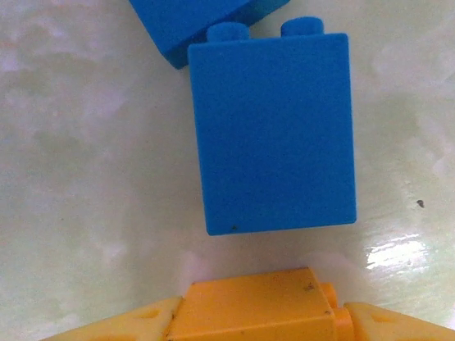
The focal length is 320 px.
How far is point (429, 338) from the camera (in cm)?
6.9
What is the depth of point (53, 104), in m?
0.09
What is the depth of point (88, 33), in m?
0.09
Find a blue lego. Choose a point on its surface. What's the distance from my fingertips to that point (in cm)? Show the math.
Where the fingertips would meet: pixel (266, 297), depth: about 9.5 cm
Blue lego: pixel (272, 97), depth: about 6.4 cm
Ahead = object depth - fingertip depth = 6.4 - 9.5 = -3.1 cm
Right of the fingertips: about 0.1 cm
Down from the fingertips: about -4.9 cm
Straight-line distance = sqrt(ahead^2 + right^2 + down^2) = sqrt((-3.1)^2 + 0.1^2 + (-4.9)^2) = 5.8 cm
